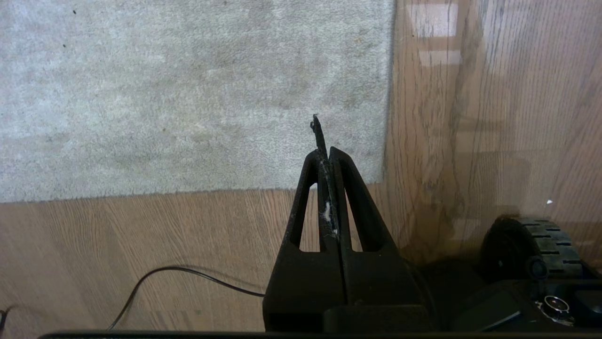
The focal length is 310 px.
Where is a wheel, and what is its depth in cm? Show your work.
Position in the image: (525, 240)
Opposite edges: (481, 249), (572, 246)
Apparent span = √((572 − 481)² + (249 − 246)²) = 91 px
True span ≈ 13.5 cm
Distance from the camera = focal length × true span ÷ apparent span = 310 × 13.5 ÷ 91 = 46.0 cm
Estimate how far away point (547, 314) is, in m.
0.329
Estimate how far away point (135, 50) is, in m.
0.415
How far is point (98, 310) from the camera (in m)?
0.647
